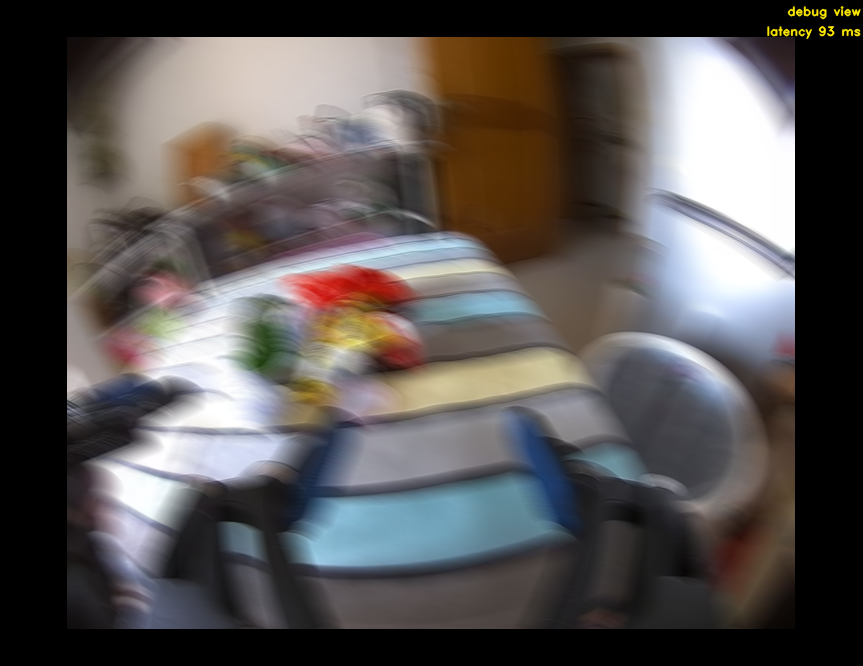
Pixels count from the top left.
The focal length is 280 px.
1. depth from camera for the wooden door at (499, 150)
The camera is 113.0 cm from the wooden door at (499, 150).
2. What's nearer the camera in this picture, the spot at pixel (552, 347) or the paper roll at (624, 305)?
The spot at pixel (552, 347).
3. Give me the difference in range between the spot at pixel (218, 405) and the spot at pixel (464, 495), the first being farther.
7.0 cm more distance.
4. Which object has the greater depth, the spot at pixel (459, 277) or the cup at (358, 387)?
The spot at pixel (459, 277), by depth.
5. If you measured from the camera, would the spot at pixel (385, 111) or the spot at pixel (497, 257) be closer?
That's the spot at pixel (385, 111).
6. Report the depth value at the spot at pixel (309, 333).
Roughly 22.6 cm from the viewpoint.
